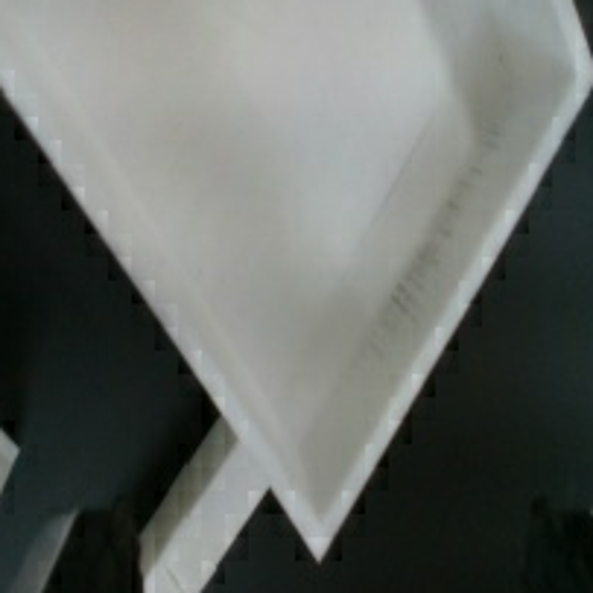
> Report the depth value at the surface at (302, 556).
0.255m.
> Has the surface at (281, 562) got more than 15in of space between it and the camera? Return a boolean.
False
